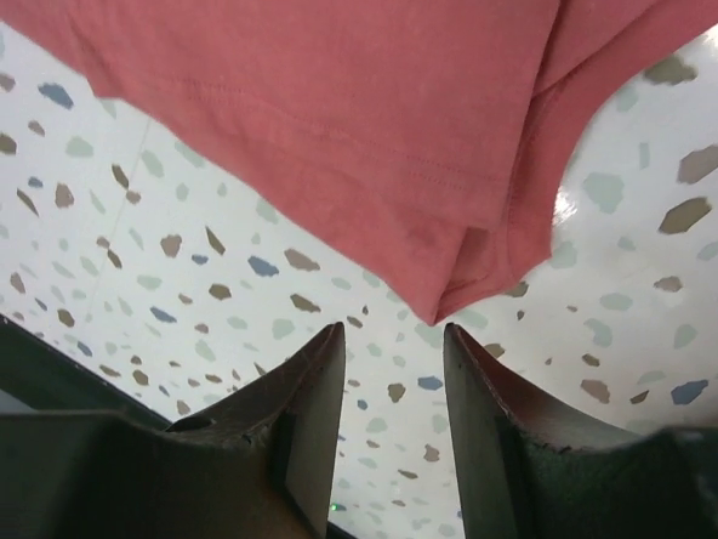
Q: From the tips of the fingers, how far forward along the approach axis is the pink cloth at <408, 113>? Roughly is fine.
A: 8 centimetres
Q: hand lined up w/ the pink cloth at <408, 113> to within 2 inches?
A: yes
